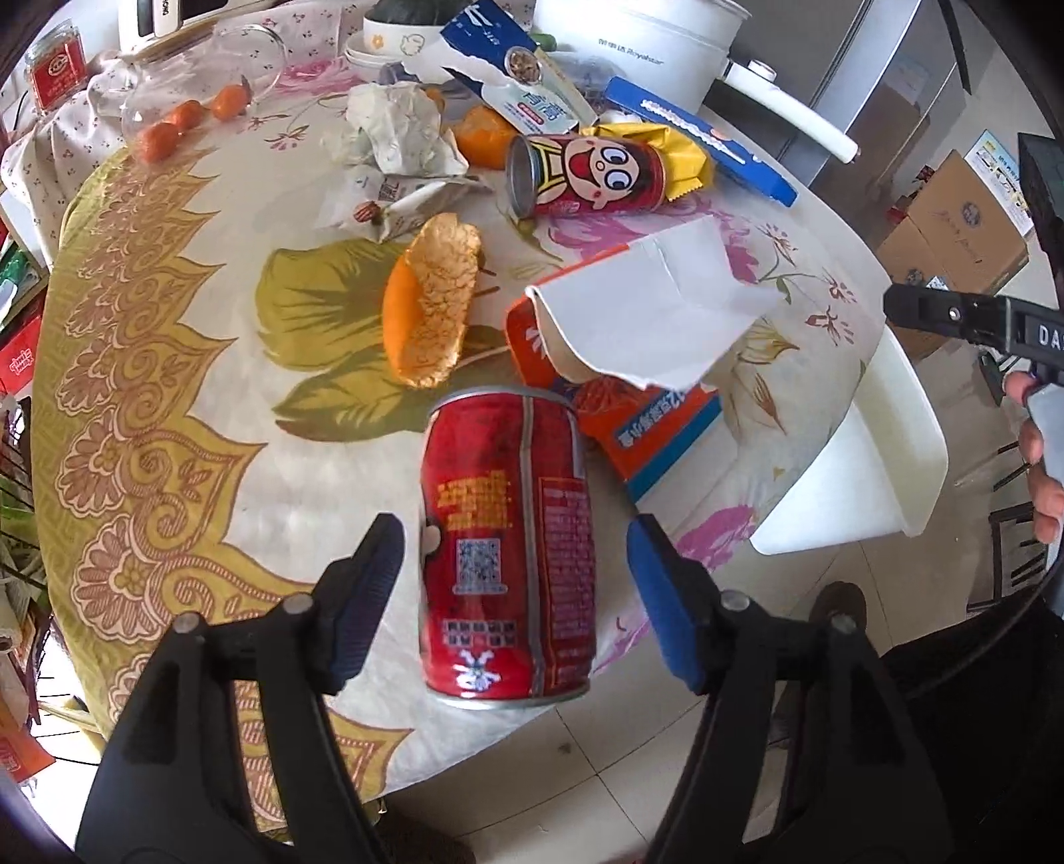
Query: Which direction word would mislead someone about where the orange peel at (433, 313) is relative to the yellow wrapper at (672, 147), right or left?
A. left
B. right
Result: B. right
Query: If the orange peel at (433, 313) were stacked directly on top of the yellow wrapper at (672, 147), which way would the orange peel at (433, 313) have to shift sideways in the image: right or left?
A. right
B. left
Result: A. right
